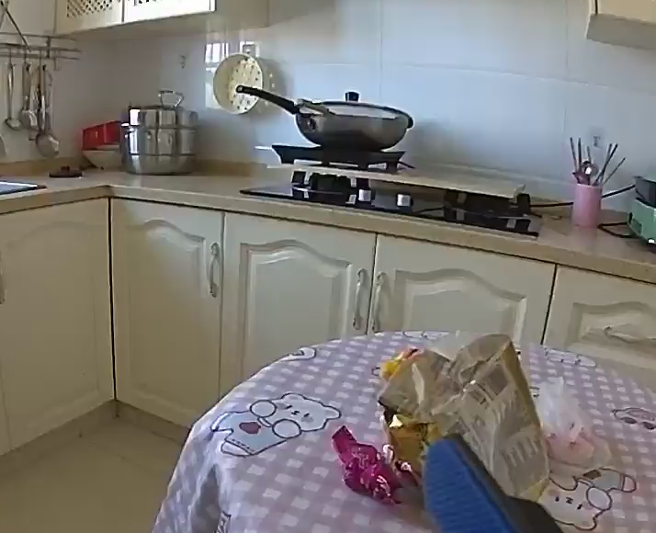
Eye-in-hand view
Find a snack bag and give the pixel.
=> column 486, row 399
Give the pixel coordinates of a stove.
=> column 394, row 201
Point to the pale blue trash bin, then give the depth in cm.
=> pale blue trash bin not found
